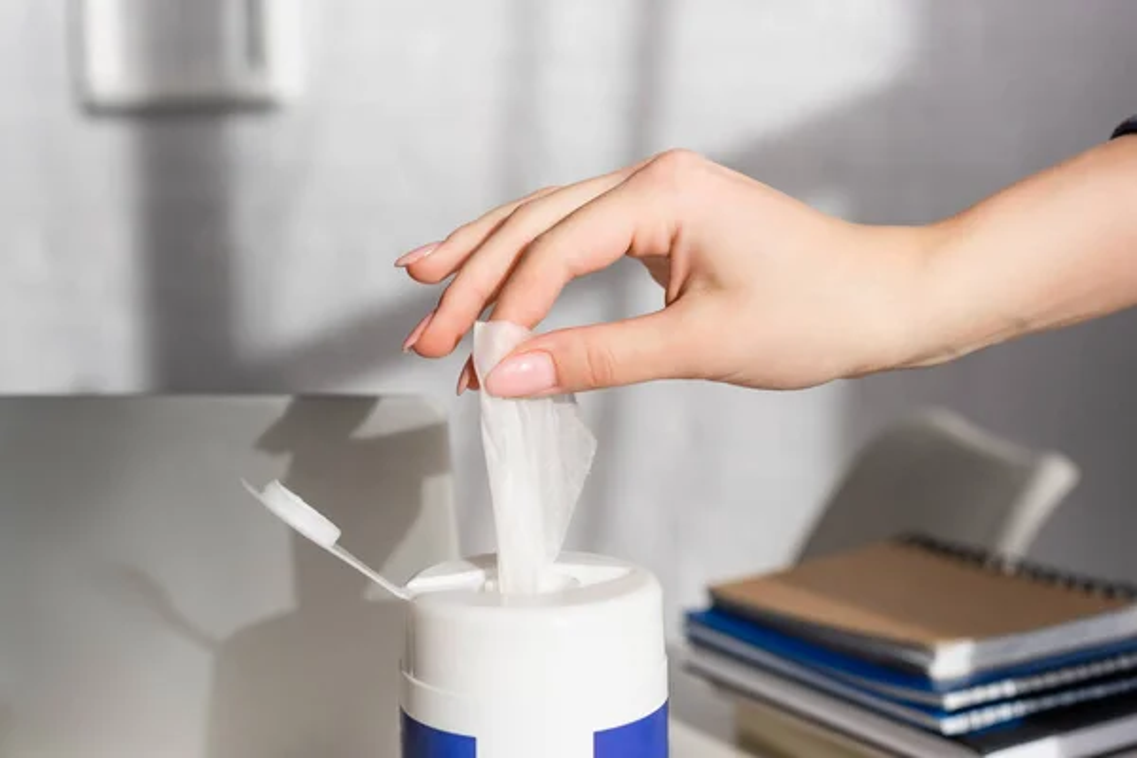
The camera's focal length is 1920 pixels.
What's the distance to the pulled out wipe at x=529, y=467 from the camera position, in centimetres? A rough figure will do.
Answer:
around 65 centimetres
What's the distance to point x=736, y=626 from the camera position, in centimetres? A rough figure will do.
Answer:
around 95 centimetres
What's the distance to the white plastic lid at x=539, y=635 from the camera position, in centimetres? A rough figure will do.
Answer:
around 60 centimetres
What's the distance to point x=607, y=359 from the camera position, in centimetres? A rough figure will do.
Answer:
around 69 centimetres
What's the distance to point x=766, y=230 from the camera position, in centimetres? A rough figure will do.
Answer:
around 73 centimetres
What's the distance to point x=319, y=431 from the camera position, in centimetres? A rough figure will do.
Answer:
around 75 centimetres
